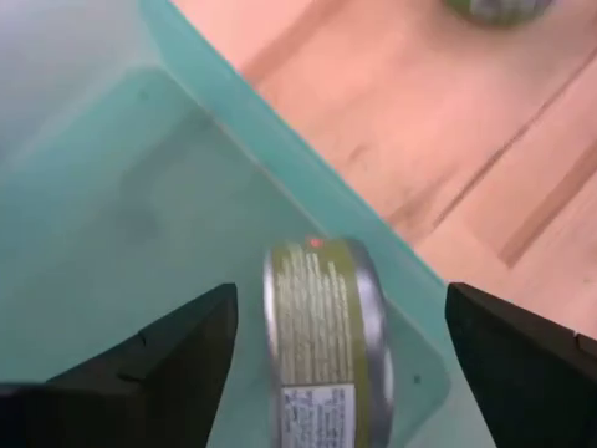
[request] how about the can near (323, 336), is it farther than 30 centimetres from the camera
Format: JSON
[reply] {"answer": false}
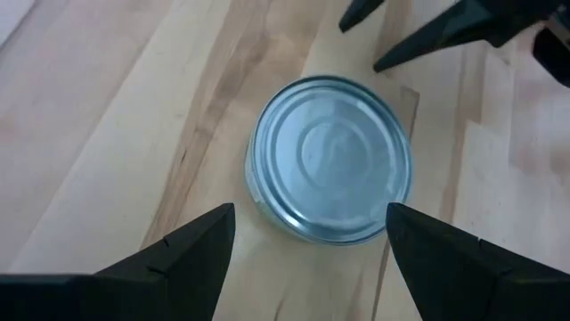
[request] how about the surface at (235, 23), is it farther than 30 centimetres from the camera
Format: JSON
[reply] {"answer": false}
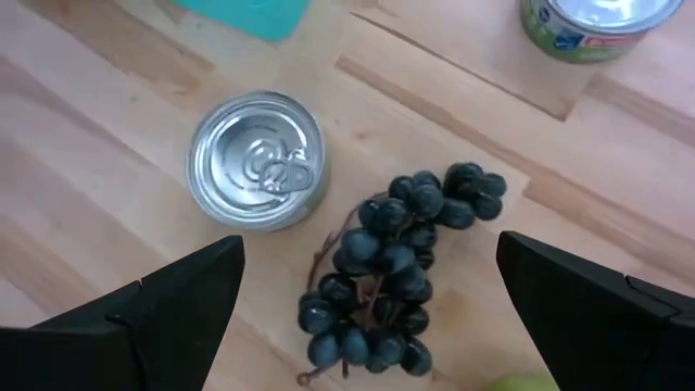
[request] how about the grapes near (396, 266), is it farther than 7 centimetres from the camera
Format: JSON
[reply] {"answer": true}
